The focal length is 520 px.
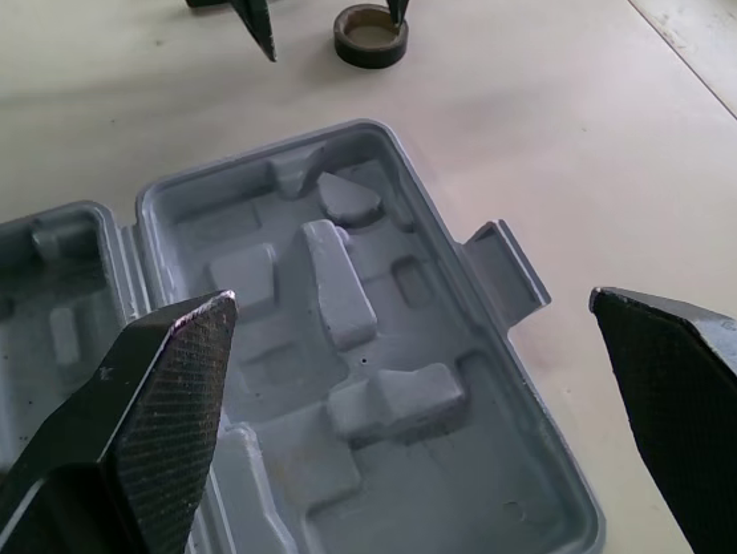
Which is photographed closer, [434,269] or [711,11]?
[434,269]

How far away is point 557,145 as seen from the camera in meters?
0.26

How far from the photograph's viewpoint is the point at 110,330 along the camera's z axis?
0.670 ft

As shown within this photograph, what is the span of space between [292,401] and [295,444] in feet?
0.05

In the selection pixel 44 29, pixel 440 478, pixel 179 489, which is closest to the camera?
pixel 179 489

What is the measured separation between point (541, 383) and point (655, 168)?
0.13 meters

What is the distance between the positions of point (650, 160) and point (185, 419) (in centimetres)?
26.3

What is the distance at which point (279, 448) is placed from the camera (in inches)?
7.44

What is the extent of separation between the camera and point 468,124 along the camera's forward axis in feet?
0.88

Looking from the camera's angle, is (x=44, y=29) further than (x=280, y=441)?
Yes

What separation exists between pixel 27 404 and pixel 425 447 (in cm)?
15.0

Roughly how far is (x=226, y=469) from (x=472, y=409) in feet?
0.30

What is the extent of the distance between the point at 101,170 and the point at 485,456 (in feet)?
0.72

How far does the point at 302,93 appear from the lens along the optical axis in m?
0.28

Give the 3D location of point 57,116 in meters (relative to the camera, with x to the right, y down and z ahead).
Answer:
(-0.162, -0.084, 0.269)

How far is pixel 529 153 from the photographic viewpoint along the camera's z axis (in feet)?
0.85

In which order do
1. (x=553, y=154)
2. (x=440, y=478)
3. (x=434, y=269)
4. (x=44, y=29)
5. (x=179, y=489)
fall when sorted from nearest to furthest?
(x=179, y=489) → (x=440, y=478) → (x=434, y=269) → (x=553, y=154) → (x=44, y=29)

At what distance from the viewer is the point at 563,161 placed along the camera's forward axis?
25.8 centimetres

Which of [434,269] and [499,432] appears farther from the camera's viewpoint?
[434,269]

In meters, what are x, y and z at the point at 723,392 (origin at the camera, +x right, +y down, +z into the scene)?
(0.045, 0.015, 0.065)

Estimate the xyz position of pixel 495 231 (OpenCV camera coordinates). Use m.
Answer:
(0.049, -0.017, 0.201)

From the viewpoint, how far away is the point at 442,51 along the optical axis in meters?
0.29

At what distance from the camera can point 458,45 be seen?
0.29 meters
